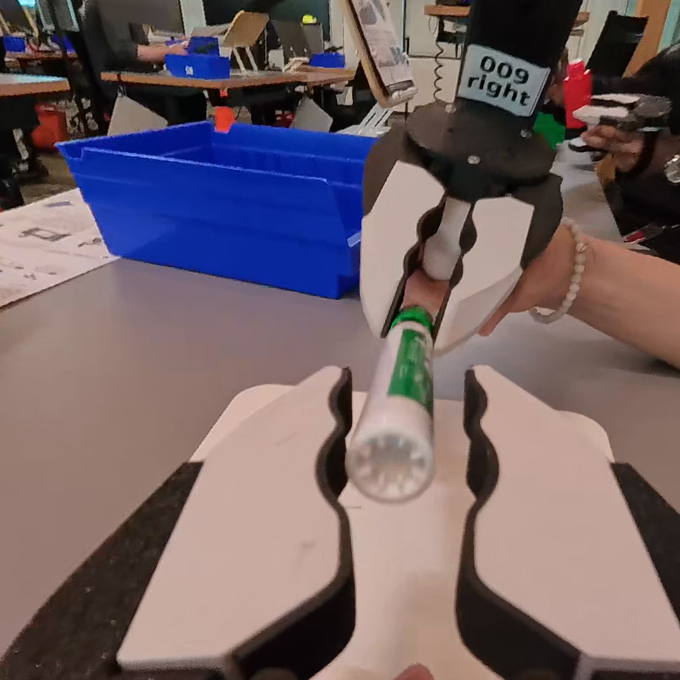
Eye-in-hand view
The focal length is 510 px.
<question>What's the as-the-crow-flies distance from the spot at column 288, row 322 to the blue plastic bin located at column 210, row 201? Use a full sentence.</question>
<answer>The real-world distance between the spot at column 288, row 322 and the blue plastic bin located at column 210, row 201 is approximately 13.0 cm.</answer>
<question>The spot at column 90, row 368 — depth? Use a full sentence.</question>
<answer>Along the camera's viewing axis, the spot at column 90, row 368 is 37.7 cm out.</answer>
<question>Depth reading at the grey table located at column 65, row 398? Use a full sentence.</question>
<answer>The depth of the grey table located at column 65, row 398 is 34.6 cm.</answer>
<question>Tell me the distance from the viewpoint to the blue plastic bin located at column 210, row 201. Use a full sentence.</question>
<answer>From the lens, the blue plastic bin located at column 210, row 201 is about 47.5 cm away.</answer>
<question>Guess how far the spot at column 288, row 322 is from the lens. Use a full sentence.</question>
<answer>Seen from the camera, the spot at column 288, row 322 lies at a depth of 42.9 cm.</answer>
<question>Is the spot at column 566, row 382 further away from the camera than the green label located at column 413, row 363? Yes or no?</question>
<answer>Yes.</answer>
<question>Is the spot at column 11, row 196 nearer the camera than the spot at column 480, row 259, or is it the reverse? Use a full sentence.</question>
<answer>Of the spot at column 11, row 196 and the spot at column 480, row 259, the camera is closer to the spot at column 480, row 259.</answer>
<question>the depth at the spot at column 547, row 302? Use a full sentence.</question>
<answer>The spot at column 547, row 302 sits 31.4 cm from the camera.</answer>
